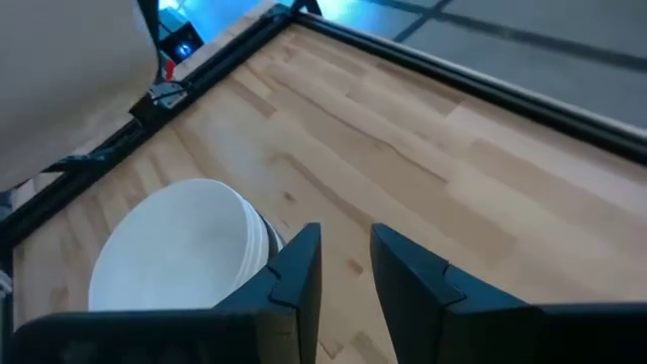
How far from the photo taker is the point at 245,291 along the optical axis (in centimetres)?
6.2

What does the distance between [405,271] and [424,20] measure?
7.272 ft

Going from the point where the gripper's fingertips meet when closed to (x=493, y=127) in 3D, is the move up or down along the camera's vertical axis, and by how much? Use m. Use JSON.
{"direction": "up", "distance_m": 0.085}

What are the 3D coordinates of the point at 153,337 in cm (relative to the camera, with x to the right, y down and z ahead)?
(-1.8, 1.6, 3.4)

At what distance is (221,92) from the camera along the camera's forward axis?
2.219 ft

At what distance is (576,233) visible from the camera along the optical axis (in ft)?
1.034

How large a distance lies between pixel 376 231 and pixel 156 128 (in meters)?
0.689

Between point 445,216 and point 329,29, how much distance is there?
17.85 inches

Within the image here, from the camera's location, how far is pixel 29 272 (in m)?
0.570

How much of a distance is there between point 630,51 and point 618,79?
17.6 cm

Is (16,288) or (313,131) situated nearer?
(313,131)

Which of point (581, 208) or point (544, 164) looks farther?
point (544, 164)

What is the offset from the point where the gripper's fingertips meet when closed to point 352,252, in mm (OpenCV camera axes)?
(25, 64, 277)

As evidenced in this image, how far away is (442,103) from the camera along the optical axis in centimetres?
46.1

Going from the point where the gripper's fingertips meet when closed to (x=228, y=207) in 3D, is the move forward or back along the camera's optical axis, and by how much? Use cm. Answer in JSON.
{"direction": "forward", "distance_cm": 19.2}

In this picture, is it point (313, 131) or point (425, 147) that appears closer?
point (425, 147)

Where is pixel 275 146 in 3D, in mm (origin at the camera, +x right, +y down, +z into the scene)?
(-75, -56, 530)

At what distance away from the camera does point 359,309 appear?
34.8 centimetres

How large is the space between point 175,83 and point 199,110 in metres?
0.100

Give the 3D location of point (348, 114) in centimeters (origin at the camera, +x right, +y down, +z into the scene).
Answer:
(4.1, -10.3, 51.3)

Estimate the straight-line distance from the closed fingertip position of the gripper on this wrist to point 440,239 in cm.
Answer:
28.0

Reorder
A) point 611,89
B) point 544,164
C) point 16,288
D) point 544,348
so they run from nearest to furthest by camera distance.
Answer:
point 544,348 → point 544,164 → point 16,288 → point 611,89

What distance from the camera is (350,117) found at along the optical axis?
0.507 meters

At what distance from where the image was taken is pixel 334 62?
0.601 meters

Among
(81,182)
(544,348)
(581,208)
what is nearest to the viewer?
(544,348)

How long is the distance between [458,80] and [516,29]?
1.577 m

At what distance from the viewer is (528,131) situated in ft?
1.282
